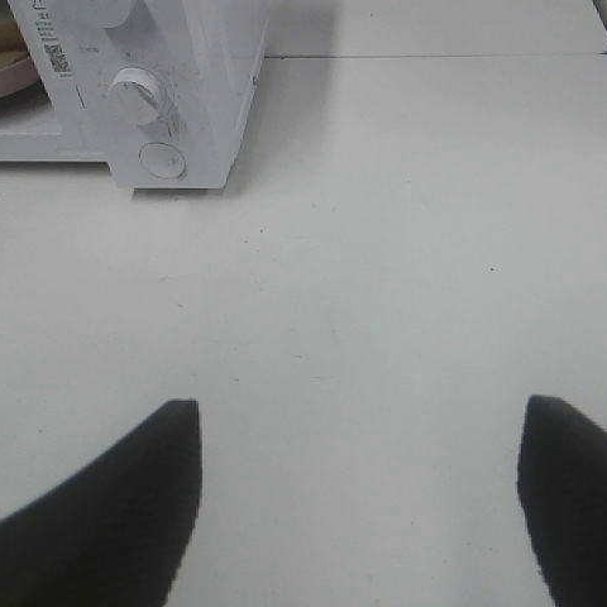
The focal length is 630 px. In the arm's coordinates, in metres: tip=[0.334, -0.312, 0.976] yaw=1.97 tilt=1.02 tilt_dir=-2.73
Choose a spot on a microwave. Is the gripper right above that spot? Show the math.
Microwave: at (146, 94)
Where the gripper would land: below the picture
Offset right in the picture: about -0.146 m
Offset up in the picture: about 0.332 m
Picture right, in the arm's axes = (cos(yaw), sin(yaw)) = (cos(1.97), sin(1.97)) = (-0.389, 0.921)
Picture up, in the arm's axes = (-sin(yaw), cos(yaw)) = (-0.921, -0.389)
Move = offset right * picture right + offset up * picture up = -0.146 * (-0.389, 0.921) + 0.332 * (-0.921, -0.389) = (-0.249, -0.264) m
Target = tip + move = (0.334, -0.312) + (-0.249, -0.264) = (0.085, -0.576) m
Distance to move = sqrt((-0.249)^2 + (-0.264)^2) = 0.363 m
Lined up (within 0.02 m)? 0.363 >= 0.02, so no
